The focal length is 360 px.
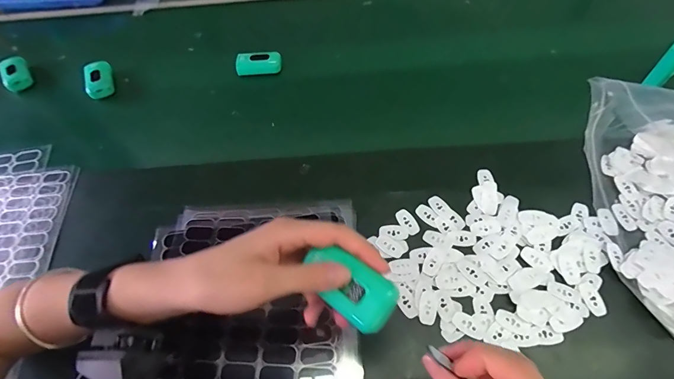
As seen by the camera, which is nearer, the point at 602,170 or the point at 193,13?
the point at 602,170

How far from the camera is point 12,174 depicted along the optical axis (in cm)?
44.6

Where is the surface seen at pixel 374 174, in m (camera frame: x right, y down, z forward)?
(0.045, -0.018, 0.428)

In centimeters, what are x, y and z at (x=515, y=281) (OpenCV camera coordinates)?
(17.6, 9.1, 35.2)

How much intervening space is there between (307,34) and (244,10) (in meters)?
0.153

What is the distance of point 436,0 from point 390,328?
56.8 centimetres

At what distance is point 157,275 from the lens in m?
0.241

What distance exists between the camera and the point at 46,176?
442 millimetres

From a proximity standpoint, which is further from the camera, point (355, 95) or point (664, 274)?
point (355, 95)

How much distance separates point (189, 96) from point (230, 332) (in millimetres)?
369

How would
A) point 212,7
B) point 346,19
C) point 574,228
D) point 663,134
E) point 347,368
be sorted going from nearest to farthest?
1. point 347,368
2. point 574,228
3. point 663,134
4. point 346,19
5. point 212,7

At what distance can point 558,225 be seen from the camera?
1.243 ft

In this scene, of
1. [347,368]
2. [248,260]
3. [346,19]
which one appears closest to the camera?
[248,260]

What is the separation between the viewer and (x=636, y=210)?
1.256ft

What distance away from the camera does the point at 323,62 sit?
0.585 metres

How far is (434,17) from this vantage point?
614 millimetres

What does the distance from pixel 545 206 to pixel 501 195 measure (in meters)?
0.046

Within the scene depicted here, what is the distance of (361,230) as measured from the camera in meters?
0.392

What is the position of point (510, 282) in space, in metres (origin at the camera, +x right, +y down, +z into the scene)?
(0.171, 0.091, 0.352)

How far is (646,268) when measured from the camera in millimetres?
337

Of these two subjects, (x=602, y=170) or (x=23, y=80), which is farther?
(x=23, y=80)

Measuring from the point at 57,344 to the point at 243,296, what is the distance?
0.180 m

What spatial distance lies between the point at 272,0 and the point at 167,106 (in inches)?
11.80
